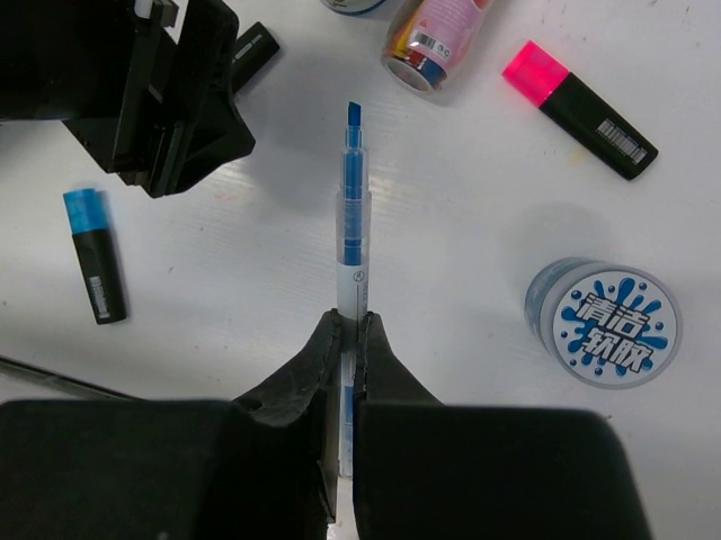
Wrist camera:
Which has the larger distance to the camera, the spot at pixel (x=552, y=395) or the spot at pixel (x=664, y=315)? The spot at pixel (x=552, y=395)
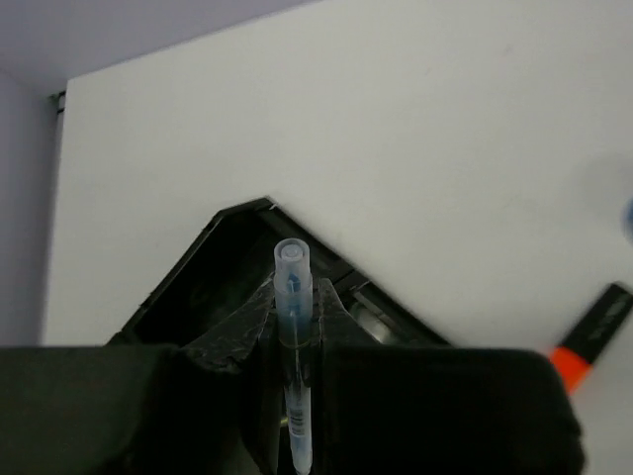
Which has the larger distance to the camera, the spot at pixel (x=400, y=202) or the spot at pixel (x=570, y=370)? The spot at pixel (x=400, y=202)
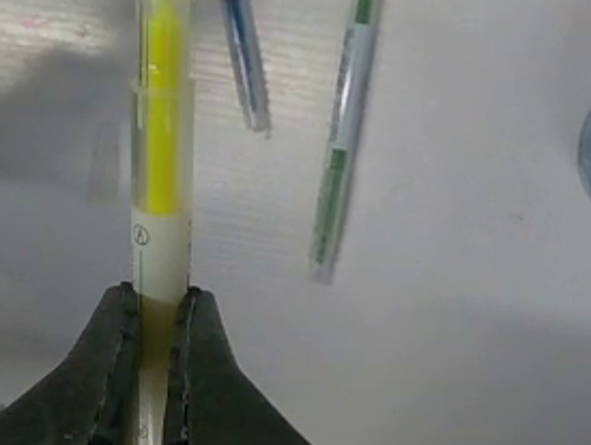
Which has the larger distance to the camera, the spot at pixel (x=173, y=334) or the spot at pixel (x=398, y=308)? The spot at pixel (x=398, y=308)
